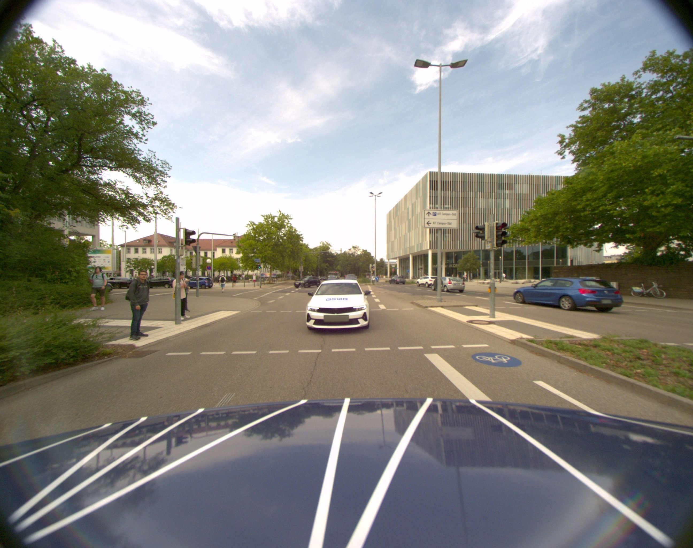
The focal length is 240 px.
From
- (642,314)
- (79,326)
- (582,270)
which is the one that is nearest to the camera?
(79,326)

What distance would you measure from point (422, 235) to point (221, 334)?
6512cm

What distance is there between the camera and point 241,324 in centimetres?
876

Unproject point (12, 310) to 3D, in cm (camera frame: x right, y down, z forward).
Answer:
(-1105, 111, 802)

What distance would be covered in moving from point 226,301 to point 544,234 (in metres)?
23.1

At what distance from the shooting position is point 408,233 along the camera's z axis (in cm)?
7778

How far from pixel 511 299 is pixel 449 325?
1186cm

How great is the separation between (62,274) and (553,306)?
22256mm

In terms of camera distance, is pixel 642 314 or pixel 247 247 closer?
pixel 642 314

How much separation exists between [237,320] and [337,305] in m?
5.15

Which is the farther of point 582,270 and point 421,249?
point 421,249

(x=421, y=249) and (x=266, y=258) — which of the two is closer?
(x=266, y=258)

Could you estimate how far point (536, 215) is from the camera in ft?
59.3

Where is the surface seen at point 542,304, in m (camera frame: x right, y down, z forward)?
(9.23, 1.29, 11.52)

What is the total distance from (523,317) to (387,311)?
5131mm

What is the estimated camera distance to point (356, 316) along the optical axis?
689 cm

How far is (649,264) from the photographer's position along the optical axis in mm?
16226

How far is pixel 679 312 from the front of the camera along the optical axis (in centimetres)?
1145

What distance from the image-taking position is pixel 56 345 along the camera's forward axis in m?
3.97

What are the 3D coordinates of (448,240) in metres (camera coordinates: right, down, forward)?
(25.97, -9.24, 62.78)

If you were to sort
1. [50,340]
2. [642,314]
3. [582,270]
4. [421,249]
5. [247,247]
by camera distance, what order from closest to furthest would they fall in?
[50,340]
[642,314]
[582,270]
[247,247]
[421,249]

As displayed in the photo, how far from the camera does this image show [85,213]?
1604cm

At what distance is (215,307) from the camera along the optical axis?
12961mm
